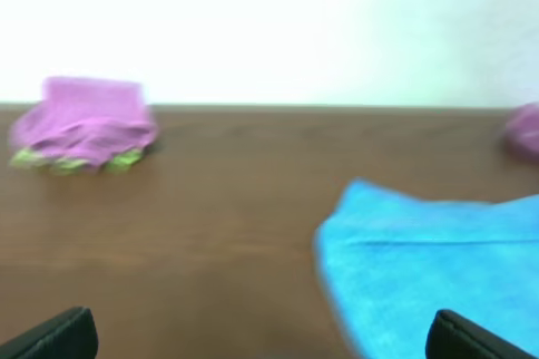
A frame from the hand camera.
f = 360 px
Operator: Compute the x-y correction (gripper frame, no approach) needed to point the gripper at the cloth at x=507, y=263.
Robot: 246 millimeters to the right, 141 millimeters down
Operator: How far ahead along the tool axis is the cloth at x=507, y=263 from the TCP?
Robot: 220 millimeters
